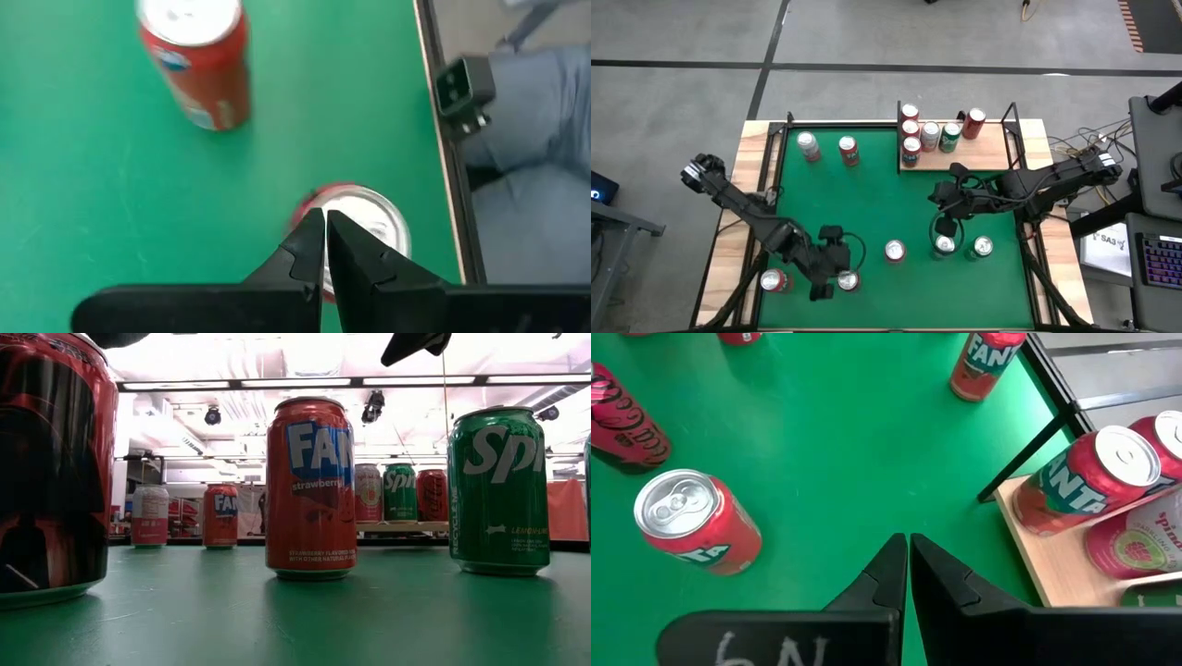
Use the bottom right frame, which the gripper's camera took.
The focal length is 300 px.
Operator: Estimate the Fanta can near x=1090, y=476's real width, not how big it looks in the image. I need it in millimetres. Reply in plain English.
Robot: From the image, the width of the Fanta can near x=1090, y=476 is estimated at 66 millimeters.
Operator: Please report the distance between the lens and the Fanta can near x=1090, y=476. I need it in millimetres. Reply in plain English.
Robot: The distance between the camera and the Fanta can near x=1090, y=476 comes out to 231 millimeters.
